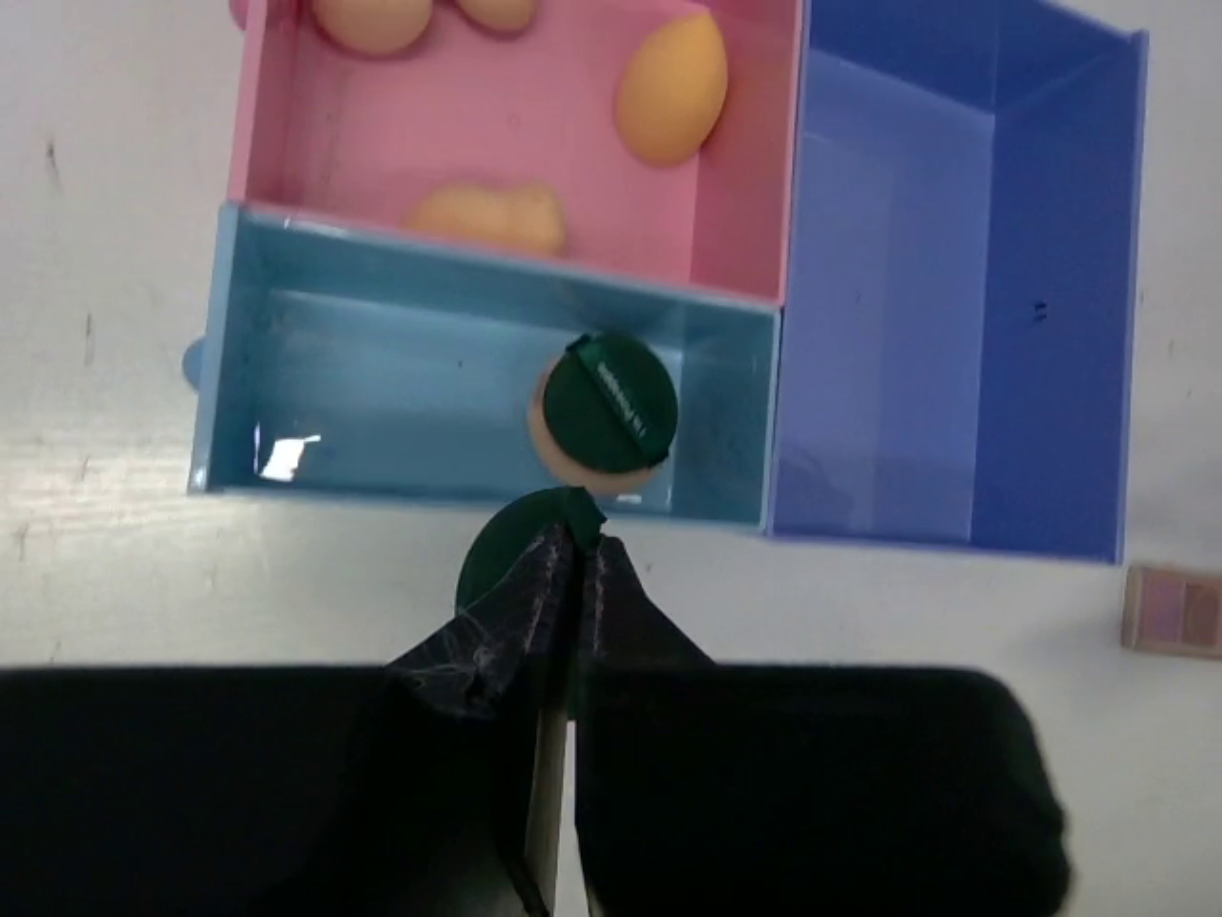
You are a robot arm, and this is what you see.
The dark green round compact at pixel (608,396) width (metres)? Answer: 0.051 metres.
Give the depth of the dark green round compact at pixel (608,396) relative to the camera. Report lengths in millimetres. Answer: 271 millimetres.
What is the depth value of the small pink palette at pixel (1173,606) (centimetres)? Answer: 41.2 centimetres.
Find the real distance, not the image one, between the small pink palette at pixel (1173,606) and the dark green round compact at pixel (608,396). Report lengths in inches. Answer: 14.1 inches.
